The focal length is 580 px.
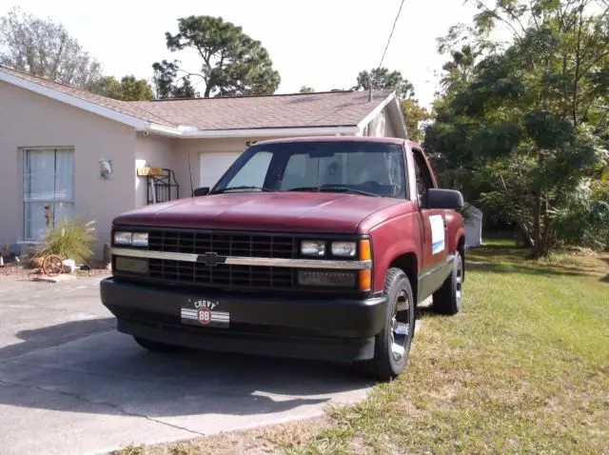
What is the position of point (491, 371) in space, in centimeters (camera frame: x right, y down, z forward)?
(143, 111, 448)

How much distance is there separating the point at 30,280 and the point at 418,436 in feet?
25.5

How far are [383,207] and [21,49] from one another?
4174cm

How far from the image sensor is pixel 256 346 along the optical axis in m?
3.82

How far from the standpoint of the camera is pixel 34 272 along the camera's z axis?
9.95 m

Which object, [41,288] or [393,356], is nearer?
[393,356]

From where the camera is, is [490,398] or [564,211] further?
[564,211]

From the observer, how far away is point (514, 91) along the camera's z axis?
14727mm

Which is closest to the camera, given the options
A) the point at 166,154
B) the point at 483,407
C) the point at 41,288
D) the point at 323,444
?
the point at 323,444

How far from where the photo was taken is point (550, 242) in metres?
17.0

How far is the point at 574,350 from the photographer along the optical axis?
17.6ft

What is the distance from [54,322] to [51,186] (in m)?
6.51

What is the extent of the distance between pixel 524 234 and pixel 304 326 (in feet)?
53.7

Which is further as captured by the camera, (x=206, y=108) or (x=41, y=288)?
(x=206, y=108)

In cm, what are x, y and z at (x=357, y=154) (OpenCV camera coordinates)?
(46, -64, 513)

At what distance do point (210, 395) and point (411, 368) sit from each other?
5.17 ft

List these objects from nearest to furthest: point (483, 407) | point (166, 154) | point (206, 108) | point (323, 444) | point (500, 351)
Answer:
point (323, 444)
point (483, 407)
point (500, 351)
point (166, 154)
point (206, 108)

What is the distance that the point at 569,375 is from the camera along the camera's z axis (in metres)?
4.54

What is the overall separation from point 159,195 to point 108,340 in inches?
284

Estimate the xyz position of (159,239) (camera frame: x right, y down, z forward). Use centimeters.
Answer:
(-102, 8, 411)

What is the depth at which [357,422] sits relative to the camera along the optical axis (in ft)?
11.3

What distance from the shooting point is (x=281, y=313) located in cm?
364

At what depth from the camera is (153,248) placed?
4.12 m
